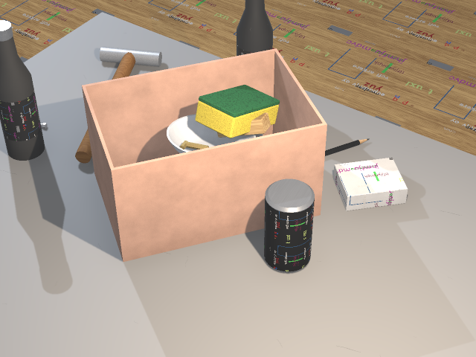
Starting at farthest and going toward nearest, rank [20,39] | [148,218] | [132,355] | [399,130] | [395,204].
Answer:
[20,39] → [399,130] → [395,204] → [148,218] → [132,355]

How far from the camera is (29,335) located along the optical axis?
116.8 centimetres

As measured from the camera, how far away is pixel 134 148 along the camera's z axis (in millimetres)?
1395

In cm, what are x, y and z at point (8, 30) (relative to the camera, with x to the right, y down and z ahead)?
(-33.3, -21.5, 130.1)

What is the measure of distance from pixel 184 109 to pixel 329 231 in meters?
0.29

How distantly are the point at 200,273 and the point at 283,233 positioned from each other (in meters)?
0.14

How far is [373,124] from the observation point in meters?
1.50

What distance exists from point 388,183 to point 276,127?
0.692 feet

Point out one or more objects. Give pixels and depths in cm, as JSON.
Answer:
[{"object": "can", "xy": [288, 224], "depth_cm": 118.3}, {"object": "hex key", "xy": [193, 146], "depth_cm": 129.3}]

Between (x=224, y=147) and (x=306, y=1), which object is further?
(x=306, y=1)

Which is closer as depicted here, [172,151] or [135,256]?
[135,256]

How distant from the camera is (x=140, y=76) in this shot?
1.31 meters

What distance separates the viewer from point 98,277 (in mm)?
1243

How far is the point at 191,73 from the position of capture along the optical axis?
134.0 cm

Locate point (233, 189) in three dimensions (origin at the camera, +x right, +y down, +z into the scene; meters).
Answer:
(-0.006, 0.015, 1.245)

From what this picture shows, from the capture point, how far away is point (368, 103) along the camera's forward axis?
278.2 centimetres

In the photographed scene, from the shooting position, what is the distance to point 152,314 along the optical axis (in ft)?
3.91

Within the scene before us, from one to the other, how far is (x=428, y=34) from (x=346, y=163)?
1.83 m
